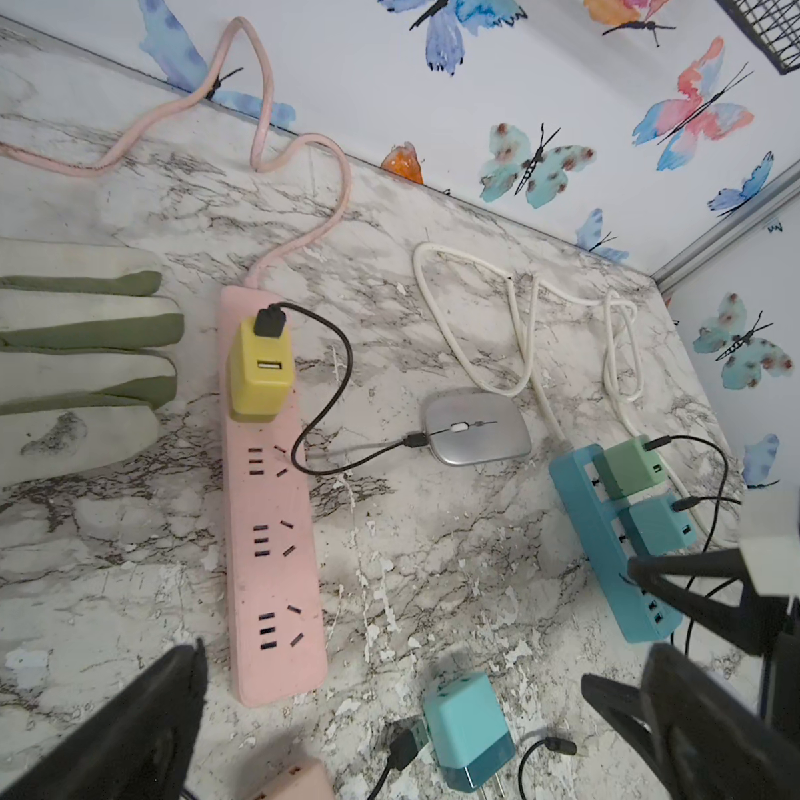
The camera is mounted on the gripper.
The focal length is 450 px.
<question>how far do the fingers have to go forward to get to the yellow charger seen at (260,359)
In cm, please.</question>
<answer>15.5</answer>
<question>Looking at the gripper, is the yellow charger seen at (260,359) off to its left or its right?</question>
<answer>left</answer>
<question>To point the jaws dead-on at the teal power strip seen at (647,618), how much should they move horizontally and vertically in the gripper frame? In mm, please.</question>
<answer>right by 189 / down by 221</answer>
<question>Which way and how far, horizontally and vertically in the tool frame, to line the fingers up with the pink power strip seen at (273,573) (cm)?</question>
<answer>left by 7.4 / down by 9.1</answer>
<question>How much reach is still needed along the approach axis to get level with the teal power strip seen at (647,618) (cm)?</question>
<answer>19.2</answer>
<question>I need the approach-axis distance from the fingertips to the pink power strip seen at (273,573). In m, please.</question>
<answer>0.111</answer>
